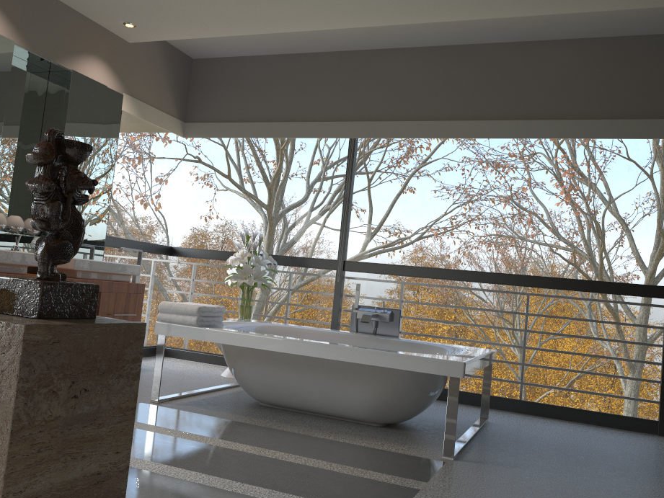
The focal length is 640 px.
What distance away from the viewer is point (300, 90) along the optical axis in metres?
5.97

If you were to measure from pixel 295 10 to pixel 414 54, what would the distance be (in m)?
1.41

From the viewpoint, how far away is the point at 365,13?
4522mm

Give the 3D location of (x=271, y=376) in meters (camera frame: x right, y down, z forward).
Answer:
(-0.38, 0.80, 4.02)

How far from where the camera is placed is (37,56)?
4.67 m

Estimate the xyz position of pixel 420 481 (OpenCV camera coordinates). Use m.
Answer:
(0.40, 1.04, 2.88)

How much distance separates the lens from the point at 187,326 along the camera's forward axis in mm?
3965

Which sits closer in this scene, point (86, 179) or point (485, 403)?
point (86, 179)

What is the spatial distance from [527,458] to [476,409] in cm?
148

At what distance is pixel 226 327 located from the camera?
179 inches

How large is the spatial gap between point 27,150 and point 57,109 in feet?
1.29

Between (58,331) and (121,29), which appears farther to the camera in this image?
(121,29)

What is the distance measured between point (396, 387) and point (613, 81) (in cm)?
305

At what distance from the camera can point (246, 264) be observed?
538 centimetres

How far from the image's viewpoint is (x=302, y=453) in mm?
3138

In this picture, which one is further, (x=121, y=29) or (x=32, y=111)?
(x=121, y=29)

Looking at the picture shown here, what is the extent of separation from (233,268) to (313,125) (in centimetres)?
151

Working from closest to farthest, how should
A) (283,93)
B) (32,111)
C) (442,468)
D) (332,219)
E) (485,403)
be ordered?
(442,468), (485,403), (32,111), (283,93), (332,219)

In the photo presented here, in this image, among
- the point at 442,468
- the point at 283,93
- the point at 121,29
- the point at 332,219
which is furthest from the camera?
the point at 332,219

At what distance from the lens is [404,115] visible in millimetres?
5572

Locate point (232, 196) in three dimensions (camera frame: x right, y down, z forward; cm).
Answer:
(-132, -70, 848)

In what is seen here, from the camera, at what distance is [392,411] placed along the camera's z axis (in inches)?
152

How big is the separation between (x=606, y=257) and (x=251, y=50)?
44.5 ft
